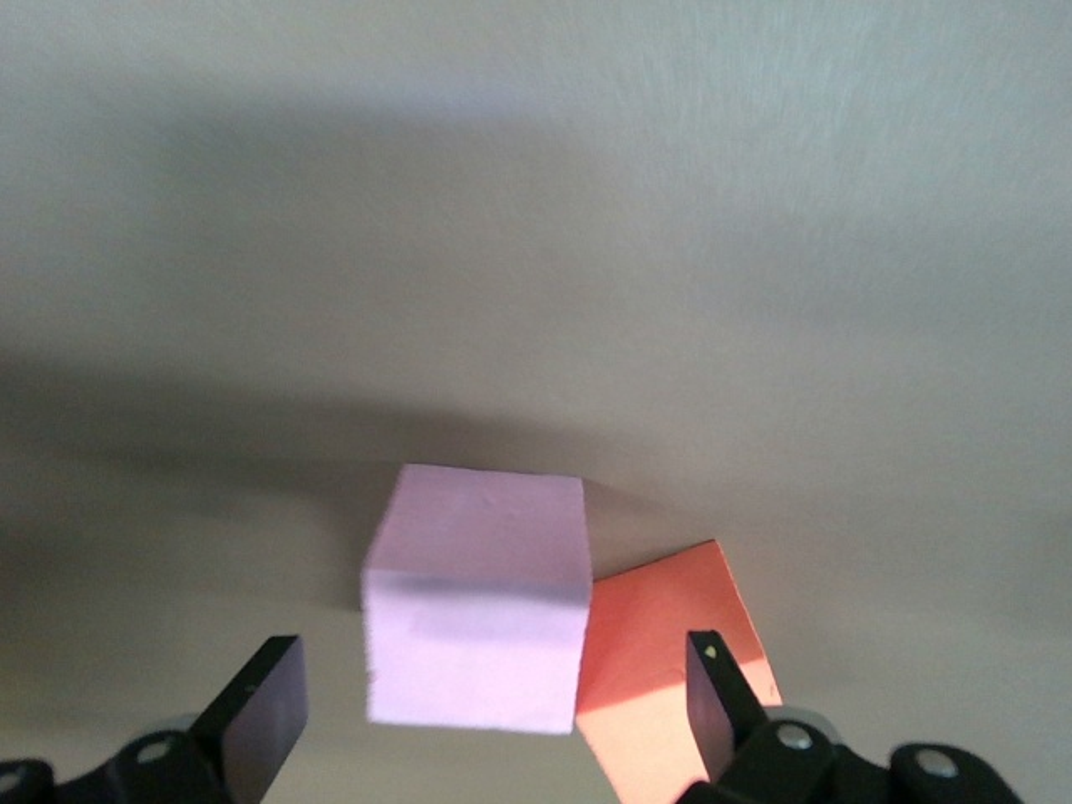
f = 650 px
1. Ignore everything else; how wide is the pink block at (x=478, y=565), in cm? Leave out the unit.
6.1
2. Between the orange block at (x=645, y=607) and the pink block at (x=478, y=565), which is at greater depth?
orange block
